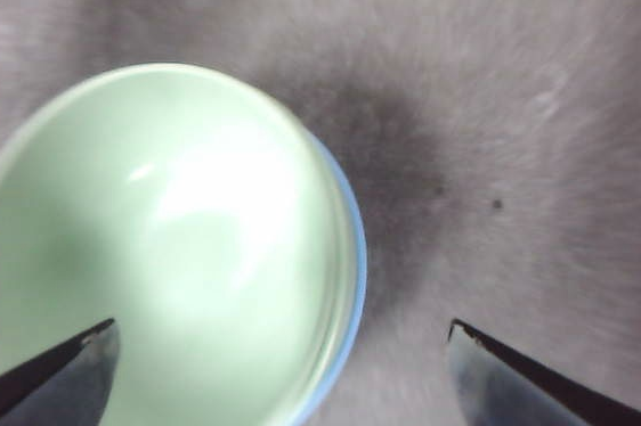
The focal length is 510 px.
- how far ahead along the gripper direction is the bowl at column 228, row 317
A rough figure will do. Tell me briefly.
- Roughly 0.07 m.
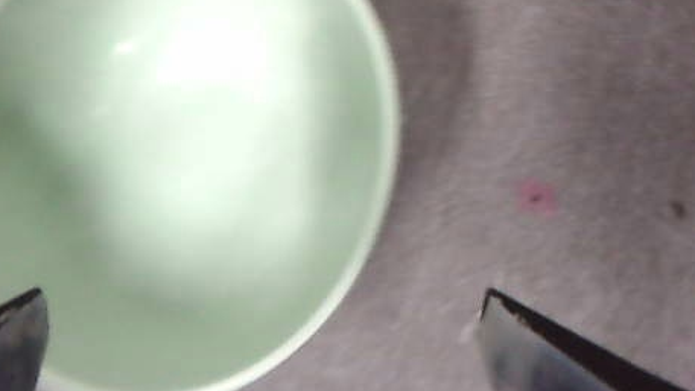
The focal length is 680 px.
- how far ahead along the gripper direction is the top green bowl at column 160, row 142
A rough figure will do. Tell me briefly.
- Roughly 0.12 m.
